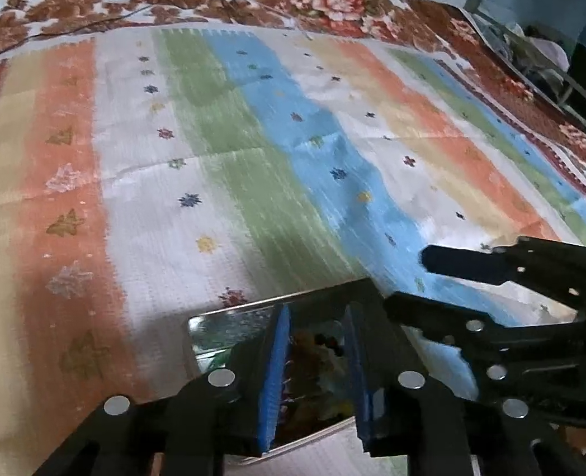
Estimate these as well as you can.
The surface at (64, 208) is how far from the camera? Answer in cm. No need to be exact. 29
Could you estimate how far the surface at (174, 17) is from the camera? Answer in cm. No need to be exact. 62
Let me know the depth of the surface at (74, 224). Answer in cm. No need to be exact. 28
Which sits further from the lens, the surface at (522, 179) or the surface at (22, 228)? surface at (522, 179)
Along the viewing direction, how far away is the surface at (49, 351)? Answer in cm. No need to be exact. 20
